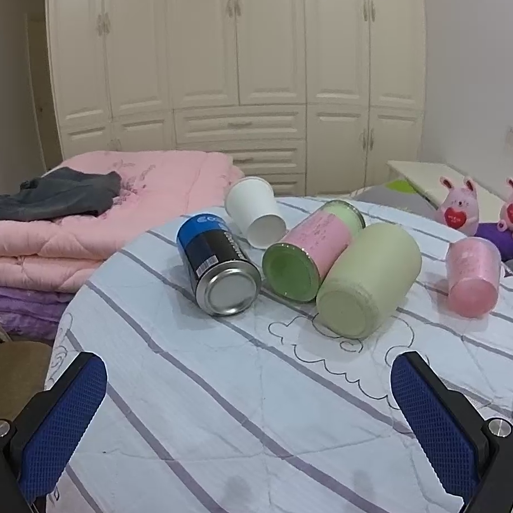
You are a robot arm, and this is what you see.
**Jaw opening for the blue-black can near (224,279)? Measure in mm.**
around 57 mm

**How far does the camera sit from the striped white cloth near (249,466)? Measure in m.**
around 0.194 m

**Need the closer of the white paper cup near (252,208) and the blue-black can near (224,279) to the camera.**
the blue-black can

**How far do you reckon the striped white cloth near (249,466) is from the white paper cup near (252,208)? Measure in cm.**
around 30.7 cm

